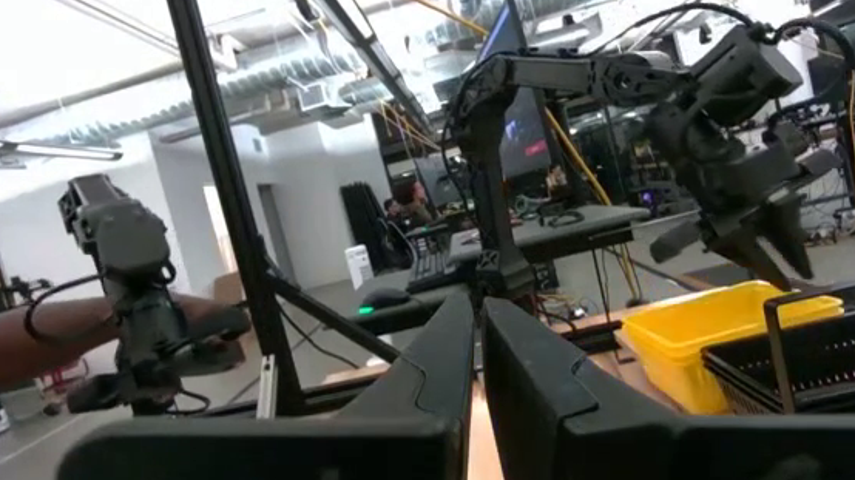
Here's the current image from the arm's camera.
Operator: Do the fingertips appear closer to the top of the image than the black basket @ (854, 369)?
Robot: yes
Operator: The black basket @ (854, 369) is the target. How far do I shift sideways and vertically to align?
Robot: right: 32.9 centimeters, down: 19.3 centimeters
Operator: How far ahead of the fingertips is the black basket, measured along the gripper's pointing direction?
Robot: 23.9 centimeters
